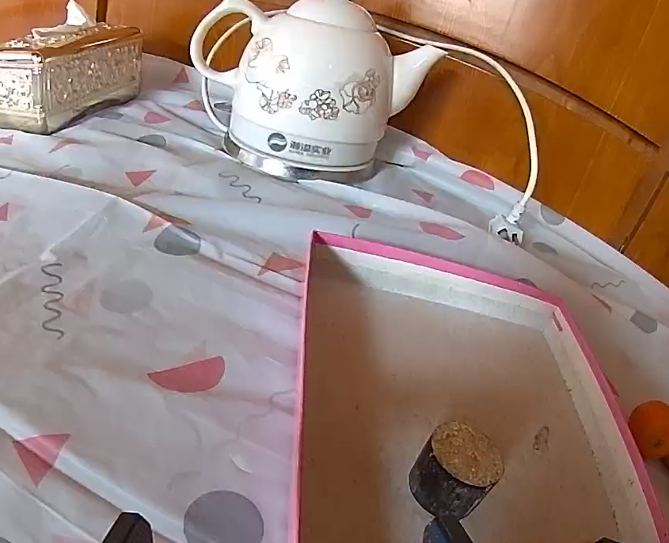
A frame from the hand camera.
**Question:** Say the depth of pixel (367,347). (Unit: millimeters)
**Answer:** 266

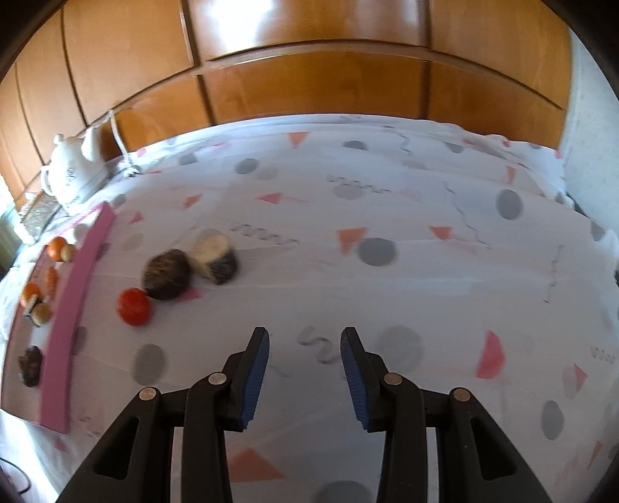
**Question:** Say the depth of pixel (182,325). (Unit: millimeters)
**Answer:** 150

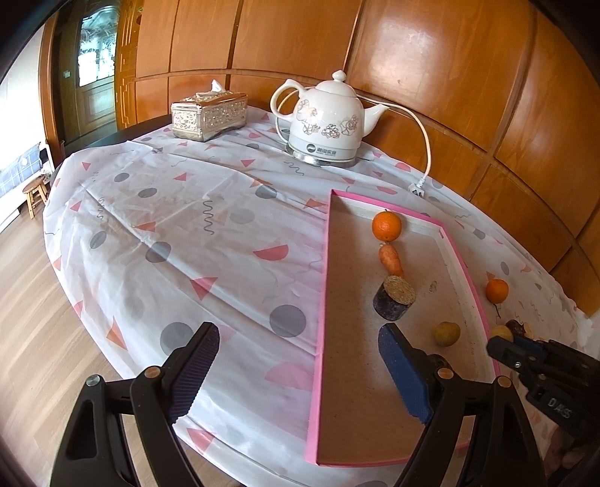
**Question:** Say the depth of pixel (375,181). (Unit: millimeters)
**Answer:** 372

